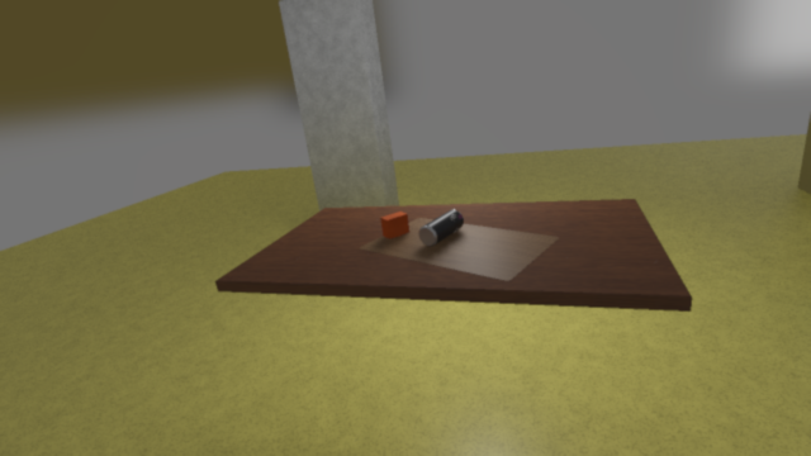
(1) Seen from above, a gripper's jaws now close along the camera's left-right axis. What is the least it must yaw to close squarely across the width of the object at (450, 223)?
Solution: 39 deg
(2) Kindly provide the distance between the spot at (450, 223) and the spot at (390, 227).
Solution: 6.2 inches
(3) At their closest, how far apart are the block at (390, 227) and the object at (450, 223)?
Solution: 3.1 inches
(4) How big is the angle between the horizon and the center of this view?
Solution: 19 deg
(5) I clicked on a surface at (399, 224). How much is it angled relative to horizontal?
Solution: 89 deg
